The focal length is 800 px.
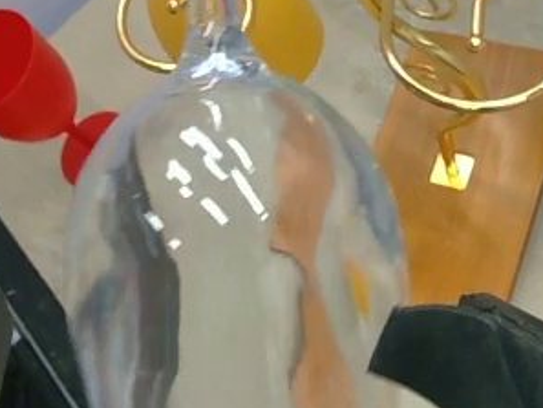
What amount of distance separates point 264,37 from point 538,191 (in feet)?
0.812

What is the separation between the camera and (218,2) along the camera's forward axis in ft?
0.477

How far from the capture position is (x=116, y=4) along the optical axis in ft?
2.418

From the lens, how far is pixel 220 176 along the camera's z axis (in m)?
0.139

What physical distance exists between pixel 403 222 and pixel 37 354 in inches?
11.94

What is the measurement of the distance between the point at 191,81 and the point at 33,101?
425 millimetres

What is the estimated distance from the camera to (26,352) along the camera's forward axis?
63.2cm

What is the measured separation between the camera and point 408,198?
0.564m

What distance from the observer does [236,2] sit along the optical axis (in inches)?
5.83

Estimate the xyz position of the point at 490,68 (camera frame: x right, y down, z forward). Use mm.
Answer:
(160, -100, 582)

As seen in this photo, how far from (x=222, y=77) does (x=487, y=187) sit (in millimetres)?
437

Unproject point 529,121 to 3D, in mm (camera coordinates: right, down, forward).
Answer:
(179, -58, 558)

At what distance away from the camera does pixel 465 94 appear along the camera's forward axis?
443 millimetres

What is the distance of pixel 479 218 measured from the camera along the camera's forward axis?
0.545m

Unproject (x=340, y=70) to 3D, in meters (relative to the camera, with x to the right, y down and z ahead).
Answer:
(0.055, -0.109, 0.640)

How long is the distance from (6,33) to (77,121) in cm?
15.5

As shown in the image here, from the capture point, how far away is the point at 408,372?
0.150 m
